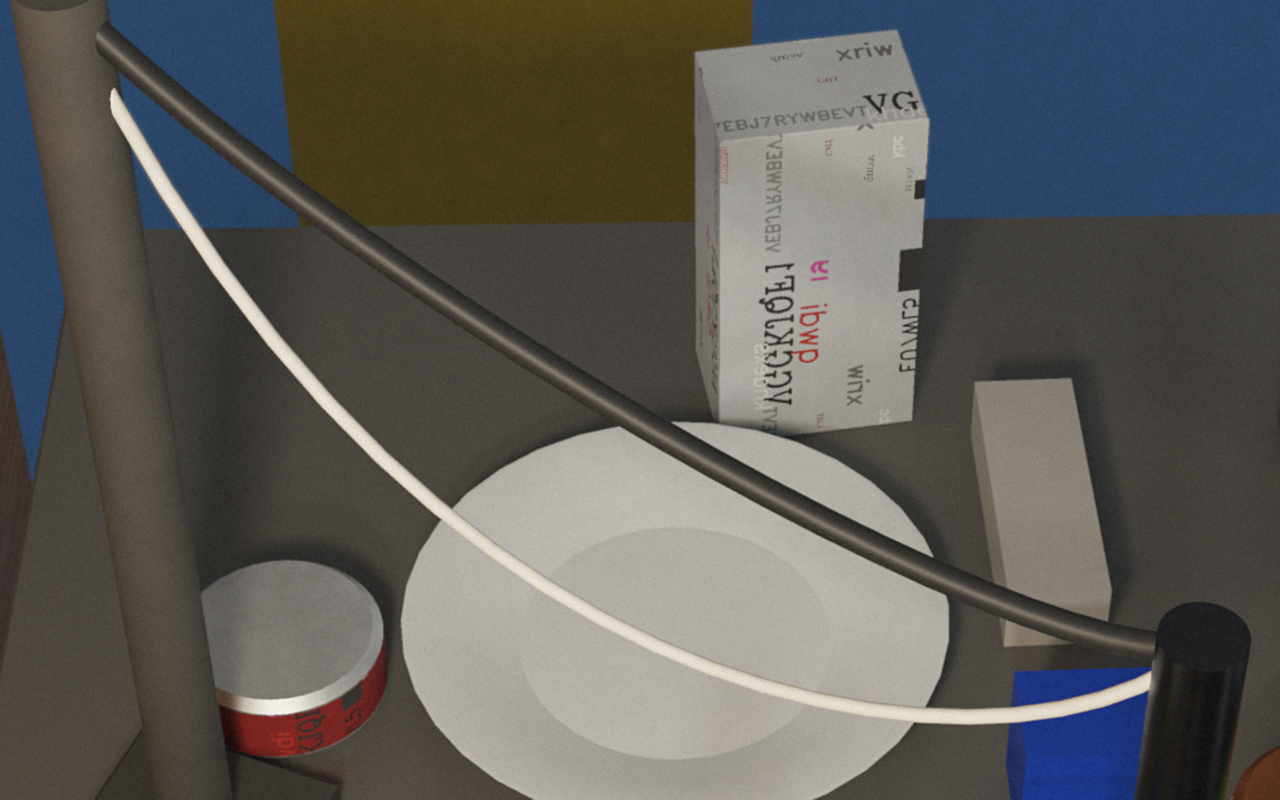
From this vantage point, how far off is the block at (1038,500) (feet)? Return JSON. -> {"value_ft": 4.6}
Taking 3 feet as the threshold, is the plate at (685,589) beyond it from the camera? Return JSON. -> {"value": true}
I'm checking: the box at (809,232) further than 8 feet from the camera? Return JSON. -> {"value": false}
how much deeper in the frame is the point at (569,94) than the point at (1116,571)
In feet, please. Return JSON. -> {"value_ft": 3.9}
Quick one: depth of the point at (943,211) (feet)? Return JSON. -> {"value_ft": 9.9}
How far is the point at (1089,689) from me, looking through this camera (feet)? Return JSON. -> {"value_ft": 4.3}
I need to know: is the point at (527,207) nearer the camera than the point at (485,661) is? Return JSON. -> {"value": false}
